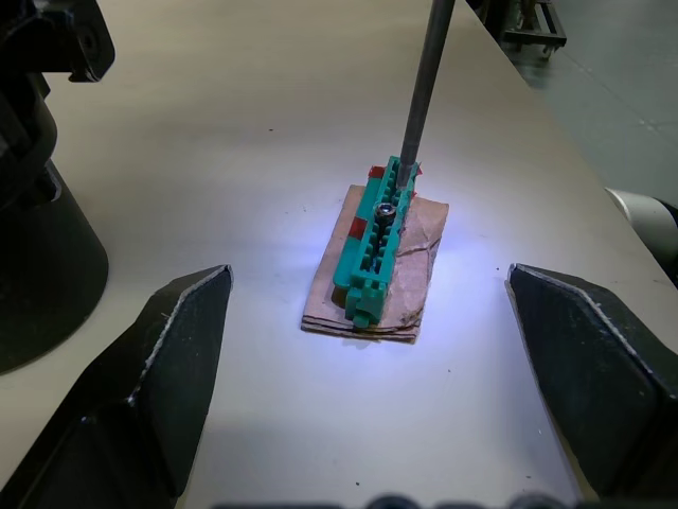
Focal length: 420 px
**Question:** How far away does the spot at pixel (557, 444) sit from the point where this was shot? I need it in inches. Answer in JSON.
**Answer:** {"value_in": 3.3}

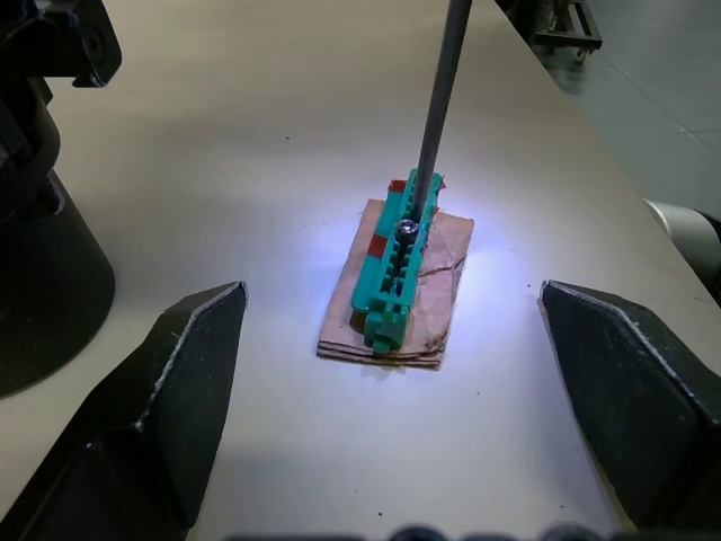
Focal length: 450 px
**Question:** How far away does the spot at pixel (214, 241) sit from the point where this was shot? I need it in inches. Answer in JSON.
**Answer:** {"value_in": 4.8}

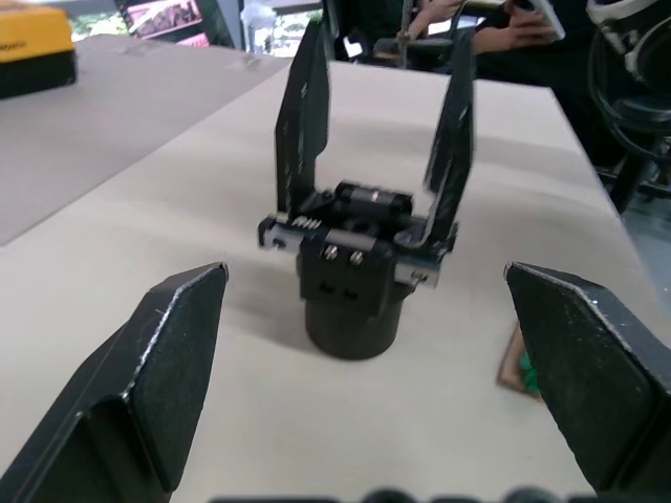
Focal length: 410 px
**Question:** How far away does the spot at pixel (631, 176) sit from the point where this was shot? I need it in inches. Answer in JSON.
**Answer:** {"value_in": 32.8}

